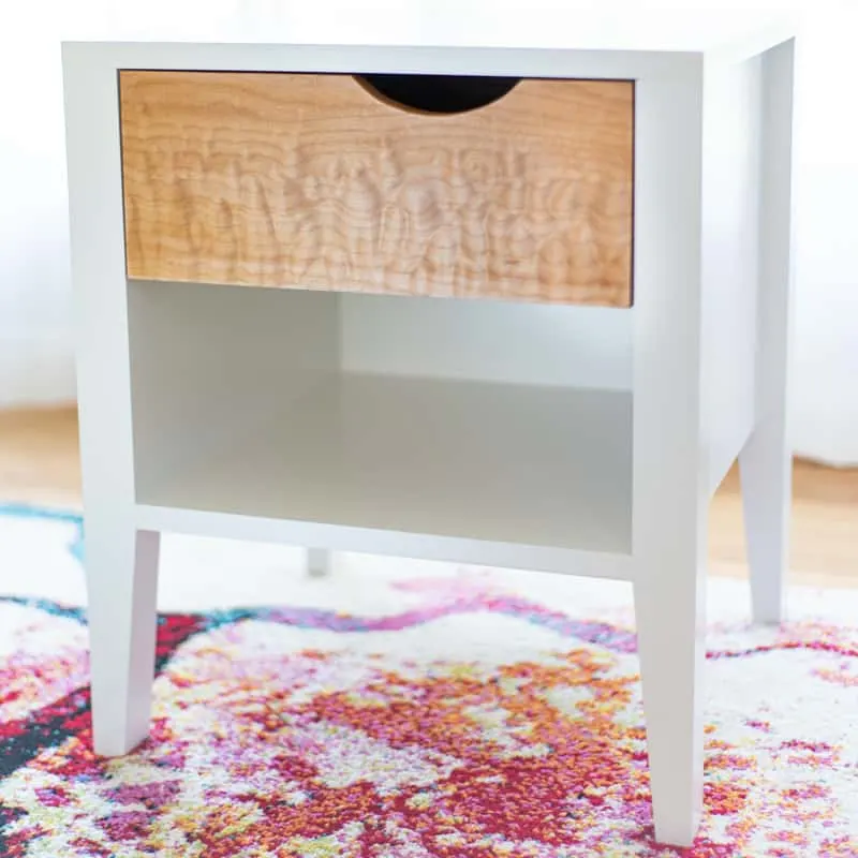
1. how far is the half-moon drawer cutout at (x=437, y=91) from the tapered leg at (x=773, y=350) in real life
about 0.37 meters
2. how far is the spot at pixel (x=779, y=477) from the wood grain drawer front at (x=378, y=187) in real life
about 0.57 meters
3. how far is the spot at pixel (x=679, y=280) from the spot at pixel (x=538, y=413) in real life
about 0.46 meters
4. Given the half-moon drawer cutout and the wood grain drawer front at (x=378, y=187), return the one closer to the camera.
the wood grain drawer front
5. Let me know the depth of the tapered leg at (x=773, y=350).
about 2.11 meters
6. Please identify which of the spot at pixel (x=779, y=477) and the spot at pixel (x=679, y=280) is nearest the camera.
the spot at pixel (x=679, y=280)
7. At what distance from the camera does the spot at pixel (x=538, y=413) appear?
about 2.15 meters
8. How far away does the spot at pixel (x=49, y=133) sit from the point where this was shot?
about 2.79 meters
